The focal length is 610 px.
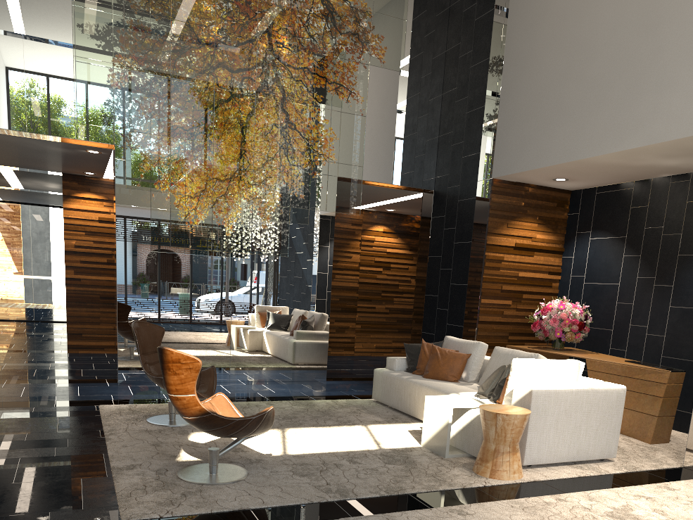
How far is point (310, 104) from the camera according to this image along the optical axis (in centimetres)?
757

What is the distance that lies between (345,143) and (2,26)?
3.79 m

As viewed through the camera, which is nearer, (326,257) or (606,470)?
(606,470)

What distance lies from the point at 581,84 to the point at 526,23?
135 centimetres

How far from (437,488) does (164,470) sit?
1943mm

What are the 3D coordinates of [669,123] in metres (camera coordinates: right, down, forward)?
(2.85, -1.16, 5.77)

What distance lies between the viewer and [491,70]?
833 cm

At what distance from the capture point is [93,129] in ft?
24.6

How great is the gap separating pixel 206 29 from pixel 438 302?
14.5 ft

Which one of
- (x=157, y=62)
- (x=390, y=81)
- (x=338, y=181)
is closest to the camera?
(x=157, y=62)

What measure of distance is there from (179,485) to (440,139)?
677 centimetres

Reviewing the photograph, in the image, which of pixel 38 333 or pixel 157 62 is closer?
pixel 157 62

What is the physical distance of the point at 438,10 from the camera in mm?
9337

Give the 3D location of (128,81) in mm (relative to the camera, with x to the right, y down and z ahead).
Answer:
(-2211, -1742, 6779)

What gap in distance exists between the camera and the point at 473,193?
8.39 metres

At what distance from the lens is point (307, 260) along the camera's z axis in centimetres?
850

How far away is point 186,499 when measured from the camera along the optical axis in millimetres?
3539

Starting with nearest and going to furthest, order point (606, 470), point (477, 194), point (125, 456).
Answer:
point (125, 456)
point (606, 470)
point (477, 194)

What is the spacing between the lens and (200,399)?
18.0ft

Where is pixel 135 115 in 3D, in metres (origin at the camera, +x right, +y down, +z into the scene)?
(-2.17, -1.43, 6.79)

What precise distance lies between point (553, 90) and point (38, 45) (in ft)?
18.4

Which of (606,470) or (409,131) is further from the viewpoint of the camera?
(409,131)

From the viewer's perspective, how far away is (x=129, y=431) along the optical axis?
16.7 feet
